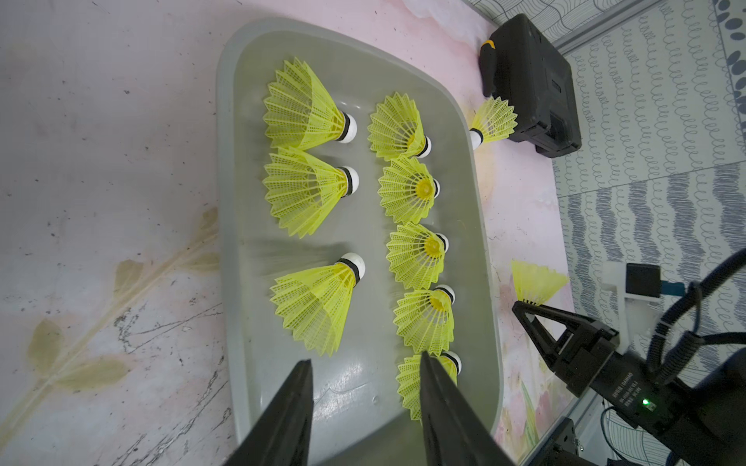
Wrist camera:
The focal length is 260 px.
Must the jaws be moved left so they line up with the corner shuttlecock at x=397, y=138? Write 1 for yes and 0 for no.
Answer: 0
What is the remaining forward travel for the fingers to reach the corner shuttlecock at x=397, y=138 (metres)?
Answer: 0.225
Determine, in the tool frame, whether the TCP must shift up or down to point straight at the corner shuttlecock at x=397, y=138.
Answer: up
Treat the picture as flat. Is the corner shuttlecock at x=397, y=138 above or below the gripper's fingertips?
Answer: above
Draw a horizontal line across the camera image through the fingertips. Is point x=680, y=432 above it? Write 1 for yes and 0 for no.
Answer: 0
